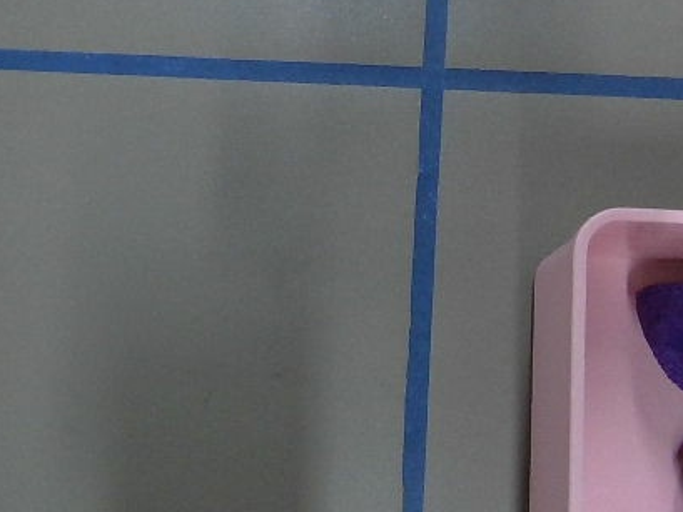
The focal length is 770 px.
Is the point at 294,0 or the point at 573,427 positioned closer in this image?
the point at 573,427

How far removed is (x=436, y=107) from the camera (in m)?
0.353

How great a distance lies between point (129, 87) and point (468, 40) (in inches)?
6.30

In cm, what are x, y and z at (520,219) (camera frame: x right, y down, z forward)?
(8.1, -1.7, 35.0)

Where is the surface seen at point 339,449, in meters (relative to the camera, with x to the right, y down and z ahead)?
(-0.001, 0.086, 0.349)

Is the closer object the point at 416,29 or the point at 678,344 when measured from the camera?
the point at 678,344

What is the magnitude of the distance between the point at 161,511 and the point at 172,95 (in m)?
0.189

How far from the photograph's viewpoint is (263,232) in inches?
13.94

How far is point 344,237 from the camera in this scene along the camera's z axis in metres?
0.353

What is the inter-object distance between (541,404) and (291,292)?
118mm

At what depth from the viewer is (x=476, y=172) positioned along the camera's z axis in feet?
1.153

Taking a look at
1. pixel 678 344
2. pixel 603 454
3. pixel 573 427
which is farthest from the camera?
pixel 603 454

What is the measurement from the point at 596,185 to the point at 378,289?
0.360ft

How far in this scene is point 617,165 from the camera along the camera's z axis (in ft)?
1.146

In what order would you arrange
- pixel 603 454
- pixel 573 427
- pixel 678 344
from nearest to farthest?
pixel 573 427
pixel 678 344
pixel 603 454

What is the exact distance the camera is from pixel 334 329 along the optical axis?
351mm

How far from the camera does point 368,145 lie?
0.354 m

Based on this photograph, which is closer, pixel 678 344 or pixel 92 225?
pixel 678 344

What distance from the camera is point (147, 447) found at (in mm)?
352

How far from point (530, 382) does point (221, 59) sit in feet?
0.672

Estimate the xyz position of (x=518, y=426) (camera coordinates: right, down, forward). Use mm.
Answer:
(78, 75, 347)

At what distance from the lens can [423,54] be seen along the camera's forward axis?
13.96 inches

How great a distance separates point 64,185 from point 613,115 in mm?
255
